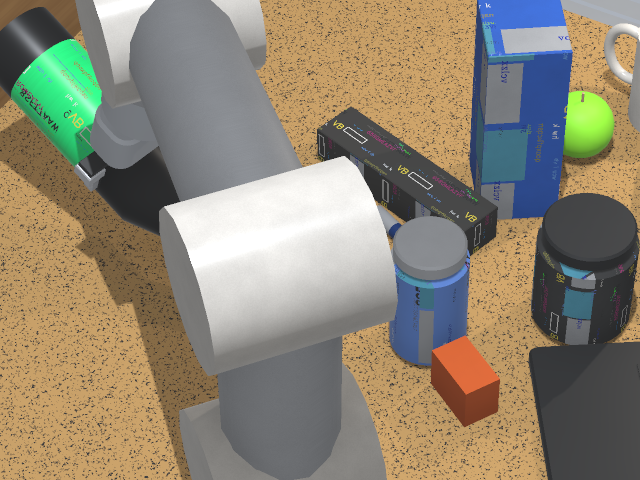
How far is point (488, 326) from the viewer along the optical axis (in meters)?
1.60

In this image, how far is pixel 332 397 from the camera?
1230 mm

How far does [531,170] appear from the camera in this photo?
1.64m

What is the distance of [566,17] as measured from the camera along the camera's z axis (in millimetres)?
1870

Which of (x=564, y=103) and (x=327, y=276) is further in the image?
(x=564, y=103)

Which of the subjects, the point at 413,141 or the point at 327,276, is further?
the point at 413,141

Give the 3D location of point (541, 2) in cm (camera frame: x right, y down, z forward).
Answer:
(18.6, -20.0, 158.6)

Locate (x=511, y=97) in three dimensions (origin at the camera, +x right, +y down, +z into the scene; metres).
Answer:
(0.160, -0.119, 1.575)

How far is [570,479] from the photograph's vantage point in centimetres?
147.3

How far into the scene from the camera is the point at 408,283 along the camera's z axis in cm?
149.6

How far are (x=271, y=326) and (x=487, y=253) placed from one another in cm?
56.9

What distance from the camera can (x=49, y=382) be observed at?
5.141ft

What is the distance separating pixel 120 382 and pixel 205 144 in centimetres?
41.0

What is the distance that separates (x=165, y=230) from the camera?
1157 mm

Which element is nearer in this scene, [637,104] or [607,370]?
[607,370]

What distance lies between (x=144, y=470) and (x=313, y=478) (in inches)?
10.41

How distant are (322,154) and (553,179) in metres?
0.22

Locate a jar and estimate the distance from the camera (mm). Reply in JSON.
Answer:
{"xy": [585, 269], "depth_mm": 1509}
